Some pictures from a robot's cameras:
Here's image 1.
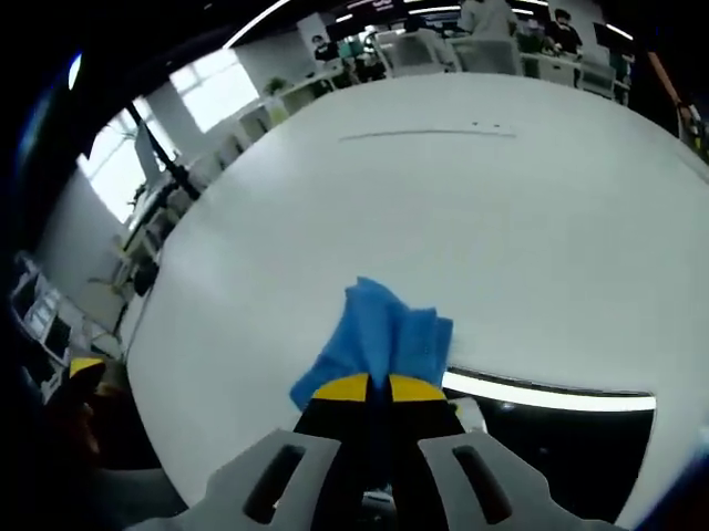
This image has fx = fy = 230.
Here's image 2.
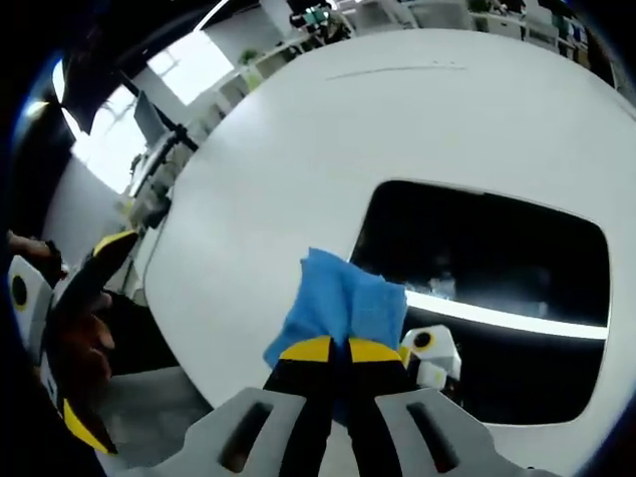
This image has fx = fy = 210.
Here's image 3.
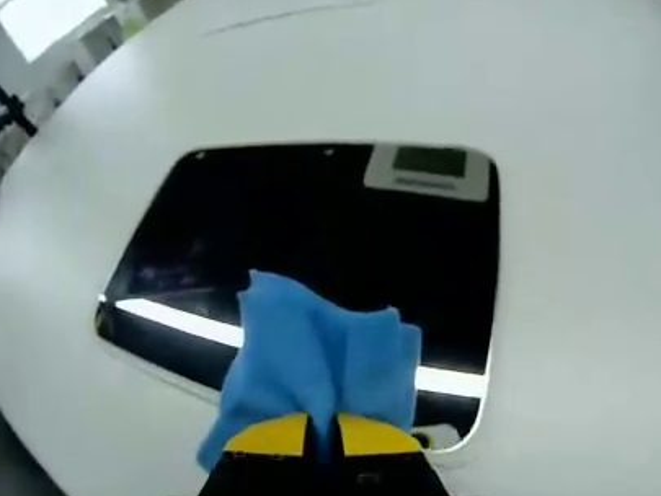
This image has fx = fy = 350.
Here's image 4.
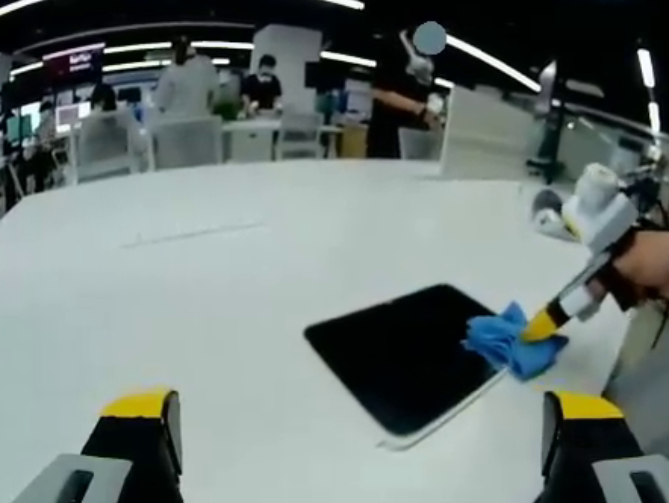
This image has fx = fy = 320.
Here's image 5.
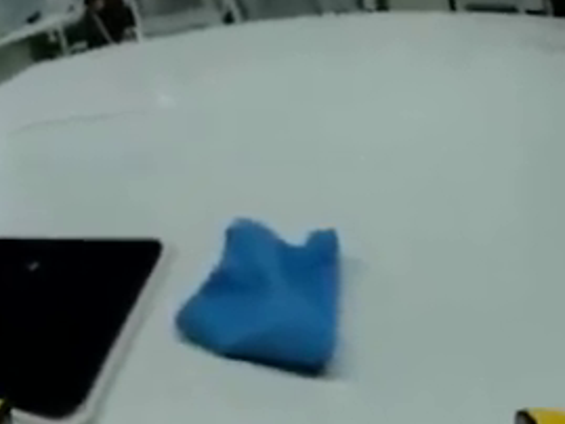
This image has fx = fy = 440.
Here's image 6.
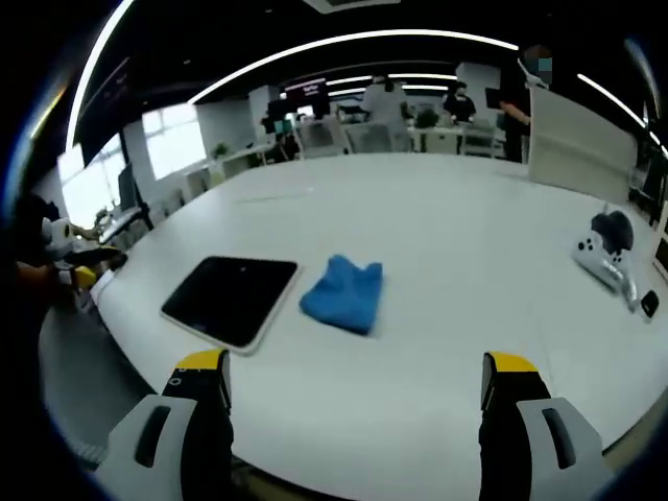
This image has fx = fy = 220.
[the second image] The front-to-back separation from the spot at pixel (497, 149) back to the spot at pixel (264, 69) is two thousand six hundred thirty-seven millimetres.
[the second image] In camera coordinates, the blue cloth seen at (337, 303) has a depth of one hundred eighteen millimetres.
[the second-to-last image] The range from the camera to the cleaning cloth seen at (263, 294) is two hundred forty-six millimetres.
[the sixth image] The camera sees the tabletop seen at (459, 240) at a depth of three hundred thirty-three millimetres.
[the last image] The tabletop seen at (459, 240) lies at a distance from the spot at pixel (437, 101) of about five thousand five hundred thirty-six millimetres.
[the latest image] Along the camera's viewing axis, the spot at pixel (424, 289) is two hundred fifty-nine millimetres out.
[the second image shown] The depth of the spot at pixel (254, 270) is one hundred ninety-five millimetres.
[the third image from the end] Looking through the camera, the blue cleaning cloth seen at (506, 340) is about three hundred two millimetres away.
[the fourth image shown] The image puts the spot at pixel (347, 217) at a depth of six hundred seventy-two millimetres.
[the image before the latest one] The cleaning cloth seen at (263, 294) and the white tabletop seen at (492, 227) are one hundred seventy-four millimetres apart.
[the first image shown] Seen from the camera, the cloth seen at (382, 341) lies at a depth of one hundred seventeen millimetres.
